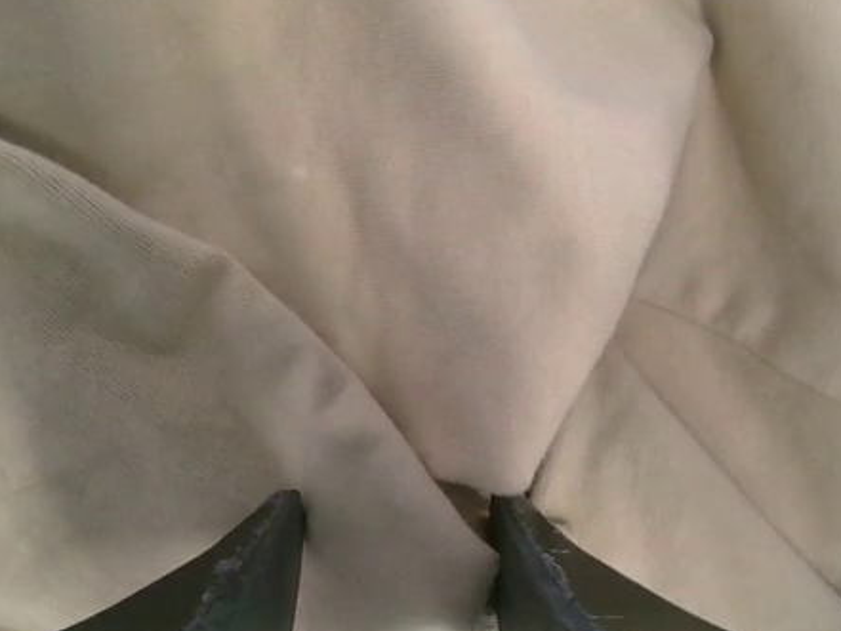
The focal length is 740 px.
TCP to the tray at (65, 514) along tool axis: Tray not found
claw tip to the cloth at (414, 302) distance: 4.0 cm
